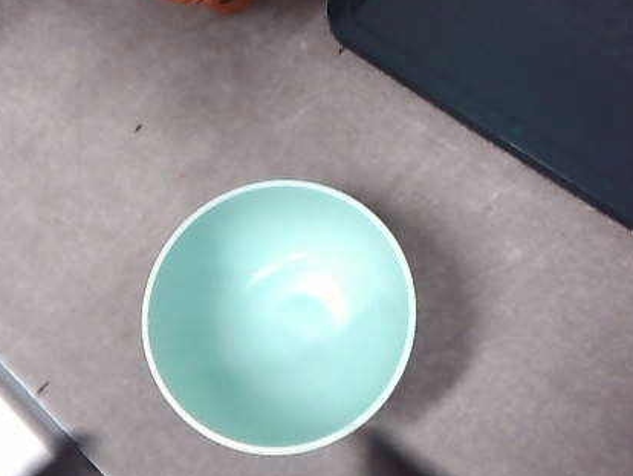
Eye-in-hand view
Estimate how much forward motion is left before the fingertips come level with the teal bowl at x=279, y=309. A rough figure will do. About 21 centimetres
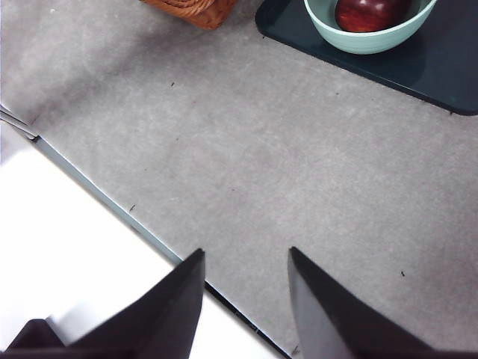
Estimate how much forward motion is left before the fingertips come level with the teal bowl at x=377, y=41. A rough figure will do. About 21 centimetres
